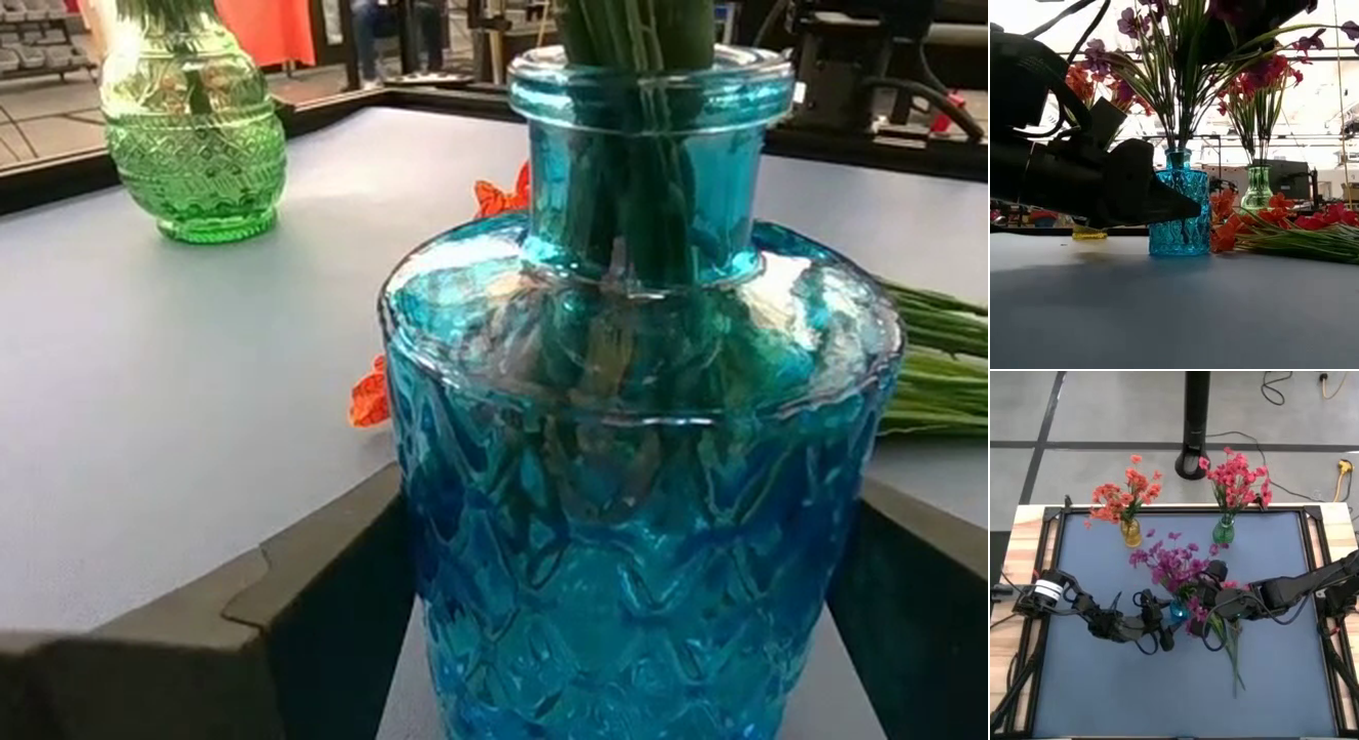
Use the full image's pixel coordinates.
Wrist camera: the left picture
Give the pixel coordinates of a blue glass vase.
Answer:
[637, 473]

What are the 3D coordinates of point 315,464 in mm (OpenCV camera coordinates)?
(-48, 26, 185)

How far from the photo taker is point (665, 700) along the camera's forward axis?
0.283 feet

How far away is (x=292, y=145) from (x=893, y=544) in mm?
487

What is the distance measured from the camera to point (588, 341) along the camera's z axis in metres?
0.07

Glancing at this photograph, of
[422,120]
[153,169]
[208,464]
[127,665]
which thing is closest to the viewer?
[127,665]

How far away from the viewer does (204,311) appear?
267 millimetres

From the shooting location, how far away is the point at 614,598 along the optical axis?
7.9 cm

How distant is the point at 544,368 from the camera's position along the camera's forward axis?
0.237 ft

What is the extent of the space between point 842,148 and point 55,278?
0.46 meters

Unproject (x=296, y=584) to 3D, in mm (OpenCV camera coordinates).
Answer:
(-20, 22, 69)

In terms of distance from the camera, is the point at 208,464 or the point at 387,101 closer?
the point at 208,464

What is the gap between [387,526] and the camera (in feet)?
0.29

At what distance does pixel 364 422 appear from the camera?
7.66 inches

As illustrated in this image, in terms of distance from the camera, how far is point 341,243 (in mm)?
324

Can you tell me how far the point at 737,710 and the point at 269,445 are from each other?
0.14 m

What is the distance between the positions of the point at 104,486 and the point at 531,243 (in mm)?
151

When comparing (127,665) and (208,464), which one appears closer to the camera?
(127,665)
